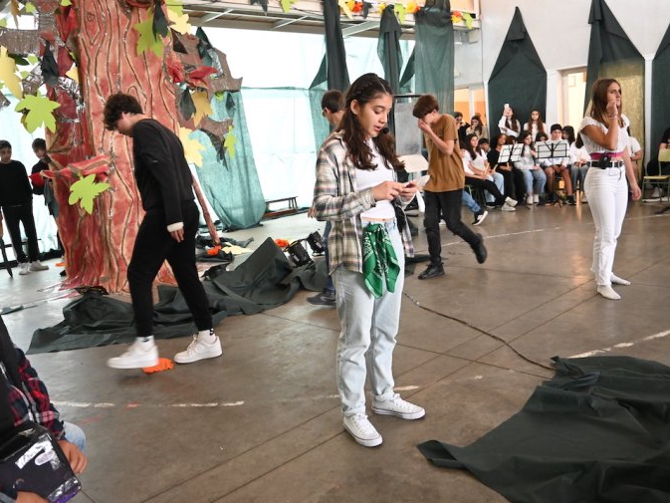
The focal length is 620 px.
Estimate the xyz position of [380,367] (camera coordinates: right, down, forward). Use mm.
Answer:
(222, 563, 3054)

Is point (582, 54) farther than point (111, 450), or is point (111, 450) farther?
point (582, 54)

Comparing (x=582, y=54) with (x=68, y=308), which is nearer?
(x=68, y=308)

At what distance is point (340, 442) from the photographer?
294 cm

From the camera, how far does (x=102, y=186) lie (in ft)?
21.0

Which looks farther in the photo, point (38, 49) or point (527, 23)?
point (527, 23)

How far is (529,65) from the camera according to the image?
14.0 meters

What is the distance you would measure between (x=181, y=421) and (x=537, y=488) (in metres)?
1.82

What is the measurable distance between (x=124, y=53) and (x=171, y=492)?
524cm

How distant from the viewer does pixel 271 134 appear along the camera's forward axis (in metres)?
12.7

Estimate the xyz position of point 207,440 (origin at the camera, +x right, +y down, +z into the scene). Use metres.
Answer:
(-0.63, 0.94, 3.06)

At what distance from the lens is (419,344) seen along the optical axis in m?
4.27

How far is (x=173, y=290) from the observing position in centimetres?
574

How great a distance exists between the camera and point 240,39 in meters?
12.1

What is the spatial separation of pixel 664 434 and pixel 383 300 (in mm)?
1309

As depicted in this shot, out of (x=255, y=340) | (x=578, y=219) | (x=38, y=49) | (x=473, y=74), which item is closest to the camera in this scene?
(x=255, y=340)

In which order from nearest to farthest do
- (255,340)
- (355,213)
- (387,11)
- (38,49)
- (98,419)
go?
(355,213) → (98,419) → (255,340) → (38,49) → (387,11)

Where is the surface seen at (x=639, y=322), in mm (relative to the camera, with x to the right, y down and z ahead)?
(2074, 482, 4361)

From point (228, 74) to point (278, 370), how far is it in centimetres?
481

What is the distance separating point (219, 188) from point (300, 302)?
20.9 feet

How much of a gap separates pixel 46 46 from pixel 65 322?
285 centimetres

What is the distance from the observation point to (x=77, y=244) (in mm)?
7464

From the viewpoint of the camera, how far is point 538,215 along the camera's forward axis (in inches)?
399
